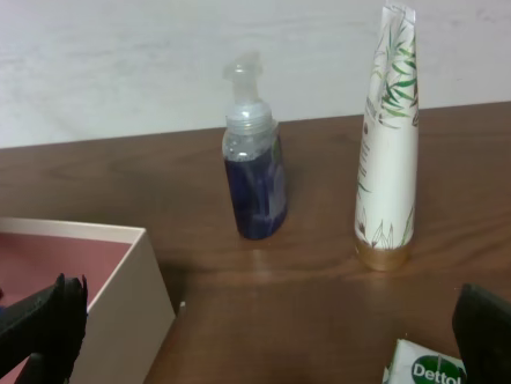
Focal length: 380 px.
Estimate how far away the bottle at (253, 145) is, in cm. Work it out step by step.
Real size: about 5.4 cm
Edge pixels: (222, 150), (279, 142)
Size in the image = sqrt((279 - 222)^2 + (150 - 142)^2) = 58 px
Depth = focal length * real size / size in the image = 380 * 5.4 / 58 = 35.4 cm
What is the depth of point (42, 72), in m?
0.554
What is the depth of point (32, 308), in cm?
7.6
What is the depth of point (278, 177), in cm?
36.2
